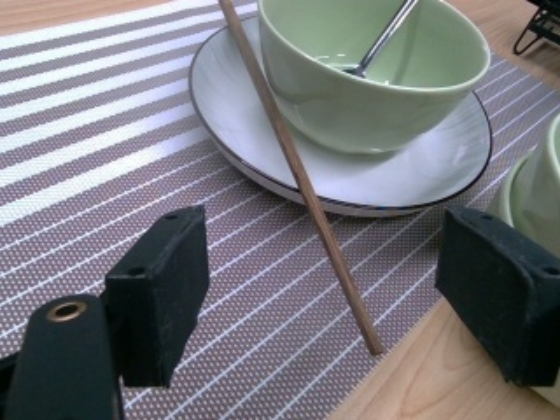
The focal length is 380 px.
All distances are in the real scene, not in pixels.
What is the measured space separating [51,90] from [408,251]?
230 mm

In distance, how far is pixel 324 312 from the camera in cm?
17.3

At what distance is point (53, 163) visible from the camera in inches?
7.85

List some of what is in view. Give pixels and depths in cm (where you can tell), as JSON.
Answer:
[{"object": "green bowl", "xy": [371, 79]}, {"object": "striped placemat", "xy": [48, 158], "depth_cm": 20.1}, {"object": "white saucer", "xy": [441, 165], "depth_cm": 22.6}]

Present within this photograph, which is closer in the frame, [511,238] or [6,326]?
[511,238]

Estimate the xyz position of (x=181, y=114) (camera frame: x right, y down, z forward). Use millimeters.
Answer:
(-61, -59, 236)

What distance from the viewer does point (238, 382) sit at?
0.15 metres

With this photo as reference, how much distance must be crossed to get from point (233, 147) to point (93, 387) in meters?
0.17

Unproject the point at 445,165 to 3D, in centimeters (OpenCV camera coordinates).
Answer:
(9.9, -2.7, 22.4)

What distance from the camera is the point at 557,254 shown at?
4.55 inches

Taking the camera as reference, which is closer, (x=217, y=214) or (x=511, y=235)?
(x=511, y=235)

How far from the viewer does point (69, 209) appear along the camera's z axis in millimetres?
185

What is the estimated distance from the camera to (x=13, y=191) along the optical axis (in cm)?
18.6

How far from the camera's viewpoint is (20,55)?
24.8cm

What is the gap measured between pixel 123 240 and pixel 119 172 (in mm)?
43

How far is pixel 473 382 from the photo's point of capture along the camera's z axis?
163mm

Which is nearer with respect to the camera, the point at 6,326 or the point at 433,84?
the point at 6,326

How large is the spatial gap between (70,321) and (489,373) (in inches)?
6.83
